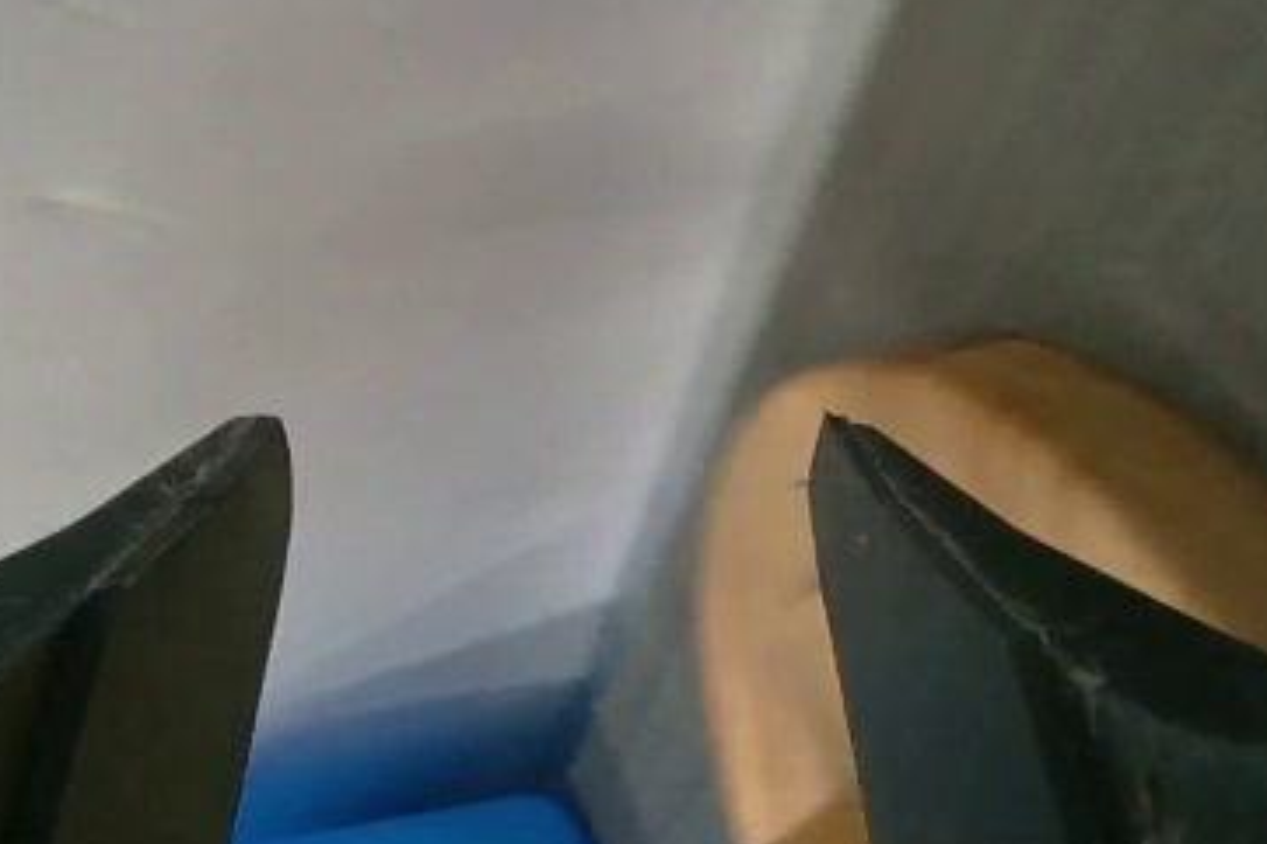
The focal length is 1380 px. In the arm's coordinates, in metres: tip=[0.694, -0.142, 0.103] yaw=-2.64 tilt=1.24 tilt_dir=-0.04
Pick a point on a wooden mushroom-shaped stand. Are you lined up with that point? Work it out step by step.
Wooden mushroom-shaped stand: pixel (1097, 467)
Spot straight below the gripper: (1133, 321)
Gap right in the picture ~ 0.017 m, after correcting for the viewing angle (in raw pixels, the point is left of the landing spot)
Gap up in the picture ~ -0.008 m
Picture right, in the arm's axes = (cos(yaw), sin(yaw)) = (cos(-2.64), sin(-2.64)) = (-0.877, -0.481)
Picture up, in the arm's axes = (-sin(yaw), cos(yaw)) = (0.481, -0.877)
Move = gap right * picture right + gap up * picture up = 0.017 * (-0.877, -0.481) + (-0.008) * (0.481, -0.877) = (-0.019, -0.001) m
Target = tip + move = (0.694, -0.142) + (-0.019, -0.001) = (0.675, -0.143) m
Length of the move = sqrt((-0.019)**2 + (-0.001)**2) = 0.019 m
Lined up (within 0.02 m)? 0.019 < 0.02, so yes
